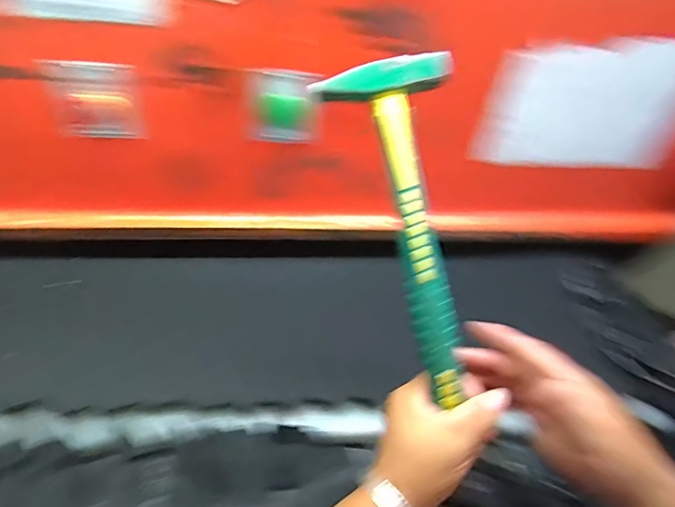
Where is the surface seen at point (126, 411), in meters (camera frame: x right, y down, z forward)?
(-0.247, 0.184, 0.509)

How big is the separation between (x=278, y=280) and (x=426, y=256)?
0.348 m

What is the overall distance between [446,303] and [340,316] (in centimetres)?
29.2

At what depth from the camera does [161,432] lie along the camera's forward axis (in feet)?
1.624

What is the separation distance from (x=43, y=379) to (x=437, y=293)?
0.554m

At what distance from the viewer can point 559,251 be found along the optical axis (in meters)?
0.726

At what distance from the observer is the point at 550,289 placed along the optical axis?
692 millimetres

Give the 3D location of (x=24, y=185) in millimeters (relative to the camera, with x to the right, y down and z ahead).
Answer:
(-446, -97, 611)

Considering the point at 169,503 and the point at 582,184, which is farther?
the point at 582,184

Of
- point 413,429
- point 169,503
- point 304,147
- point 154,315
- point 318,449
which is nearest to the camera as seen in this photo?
point 413,429

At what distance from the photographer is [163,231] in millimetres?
652

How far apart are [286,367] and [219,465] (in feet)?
0.619

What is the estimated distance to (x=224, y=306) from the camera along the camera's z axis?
26.39 inches

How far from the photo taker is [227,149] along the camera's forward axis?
612mm

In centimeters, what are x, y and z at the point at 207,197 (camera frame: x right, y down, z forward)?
(-19.3, -8.3, 65.2)

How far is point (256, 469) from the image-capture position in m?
0.499

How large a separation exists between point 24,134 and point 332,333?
1.649 ft

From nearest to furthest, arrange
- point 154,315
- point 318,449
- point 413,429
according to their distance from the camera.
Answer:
point 413,429 → point 318,449 → point 154,315

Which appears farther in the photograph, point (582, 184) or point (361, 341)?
point (582, 184)

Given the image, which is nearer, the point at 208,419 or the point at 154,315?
the point at 208,419

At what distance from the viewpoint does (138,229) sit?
647 millimetres

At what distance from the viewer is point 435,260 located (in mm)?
343

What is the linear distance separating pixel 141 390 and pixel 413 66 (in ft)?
1.863
